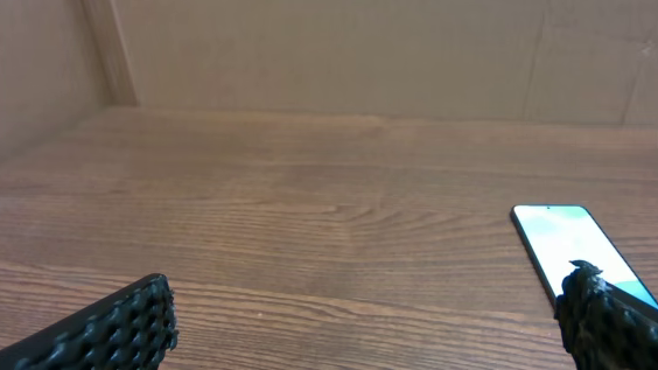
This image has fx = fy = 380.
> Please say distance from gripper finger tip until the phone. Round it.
32 centimetres
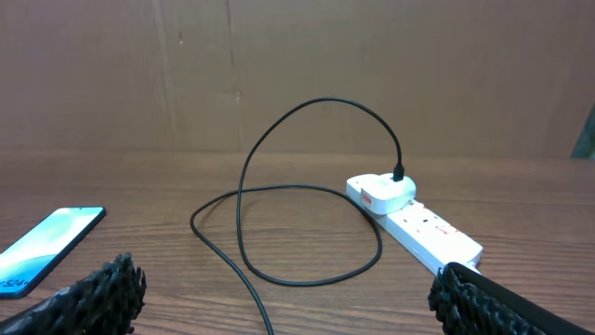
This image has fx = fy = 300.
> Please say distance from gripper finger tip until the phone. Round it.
41 centimetres
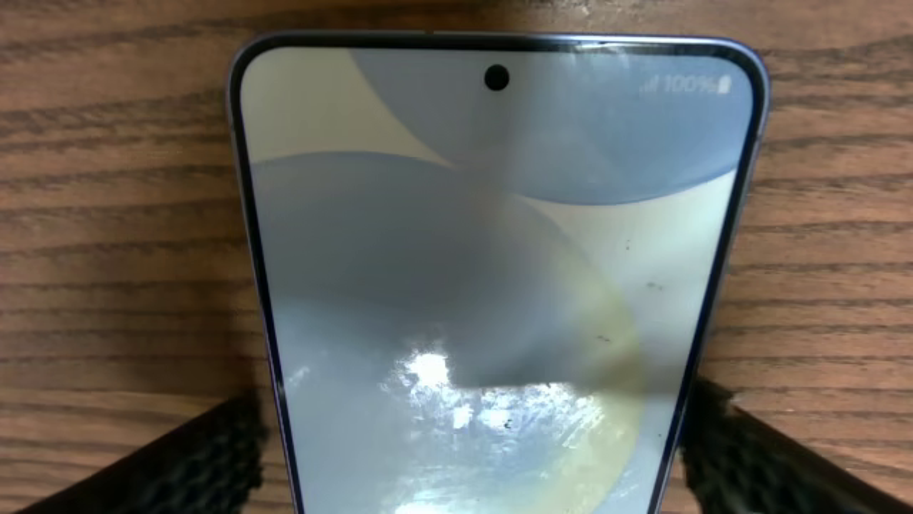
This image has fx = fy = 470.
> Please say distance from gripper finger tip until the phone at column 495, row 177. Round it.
5 centimetres
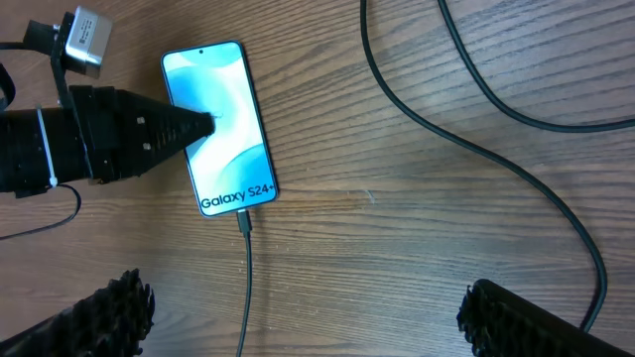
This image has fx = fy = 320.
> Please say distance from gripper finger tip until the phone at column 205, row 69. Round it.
27 centimetres
